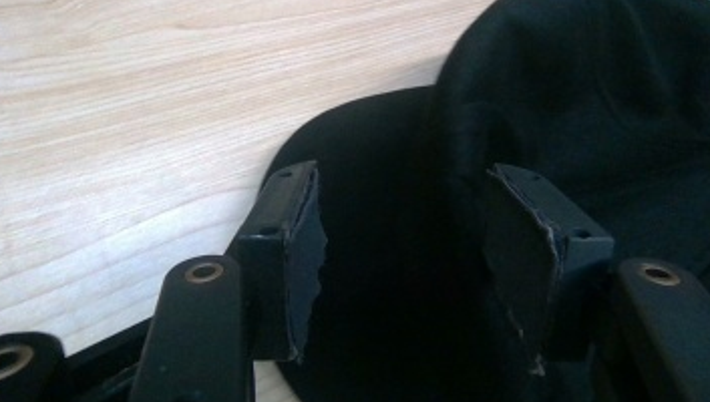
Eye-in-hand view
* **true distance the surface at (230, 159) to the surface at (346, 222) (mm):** 60
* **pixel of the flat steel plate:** Flat steel plate not found.
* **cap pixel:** (622, 95)
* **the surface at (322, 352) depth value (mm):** 162
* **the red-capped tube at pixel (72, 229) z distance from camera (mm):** Not in view.
